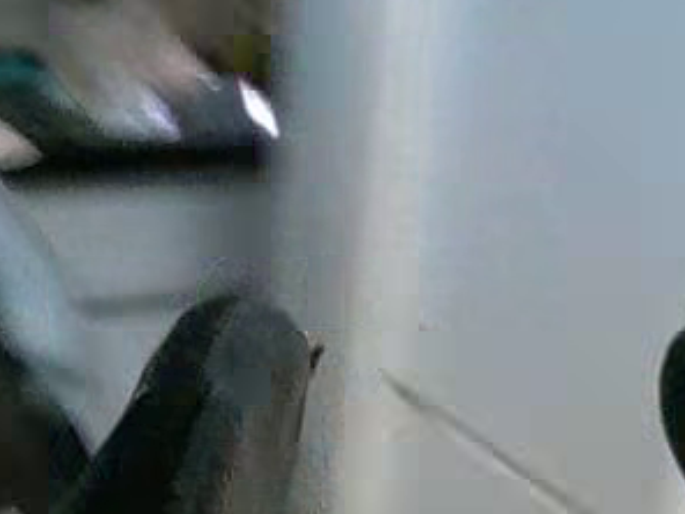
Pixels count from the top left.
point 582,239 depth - 9.0 inches
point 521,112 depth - 9.4 inches
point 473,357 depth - 10.4 inches
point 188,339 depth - 3.4 inches
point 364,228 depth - 11.8 inches
